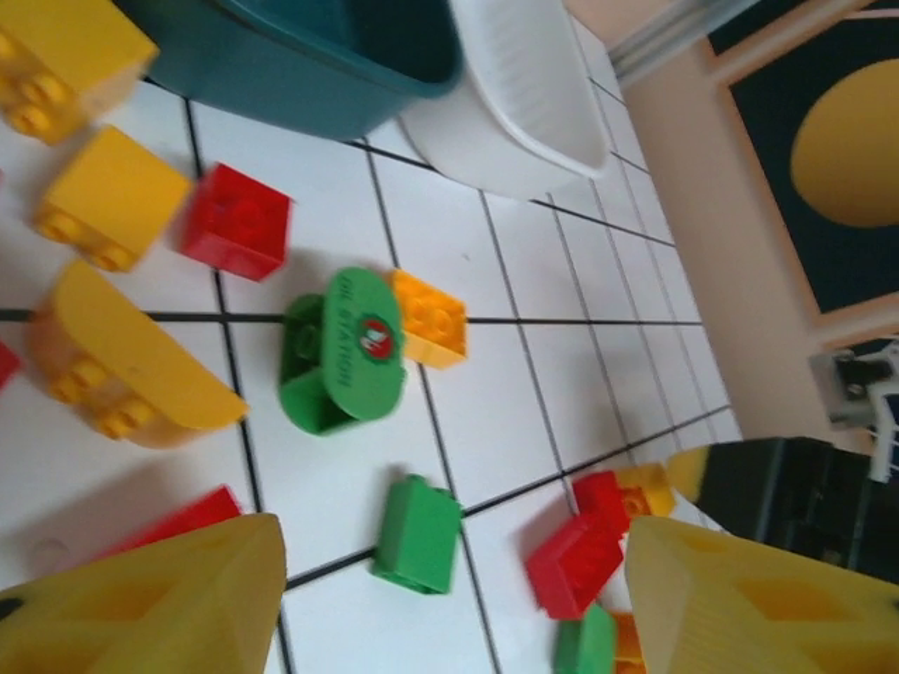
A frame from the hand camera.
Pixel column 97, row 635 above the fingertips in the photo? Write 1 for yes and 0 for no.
0
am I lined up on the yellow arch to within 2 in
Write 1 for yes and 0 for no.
0
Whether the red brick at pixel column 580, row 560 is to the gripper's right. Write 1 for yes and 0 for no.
1
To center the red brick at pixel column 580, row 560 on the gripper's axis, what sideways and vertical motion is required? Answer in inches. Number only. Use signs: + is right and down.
[2.7, 6.3]
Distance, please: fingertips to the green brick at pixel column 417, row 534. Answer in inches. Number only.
5.5
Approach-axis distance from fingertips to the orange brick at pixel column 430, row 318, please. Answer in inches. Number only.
6.8
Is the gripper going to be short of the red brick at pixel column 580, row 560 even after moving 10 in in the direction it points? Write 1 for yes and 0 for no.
0
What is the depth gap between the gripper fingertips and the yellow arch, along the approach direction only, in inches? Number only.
2.5
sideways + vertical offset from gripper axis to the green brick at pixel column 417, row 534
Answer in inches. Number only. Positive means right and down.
[-0.5, 3.9]
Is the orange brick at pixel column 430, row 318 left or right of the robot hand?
left
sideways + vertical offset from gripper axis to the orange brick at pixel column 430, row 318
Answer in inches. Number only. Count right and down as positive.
[-0.4, 1.4]
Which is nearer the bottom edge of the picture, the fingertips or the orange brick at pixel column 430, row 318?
the fingertips
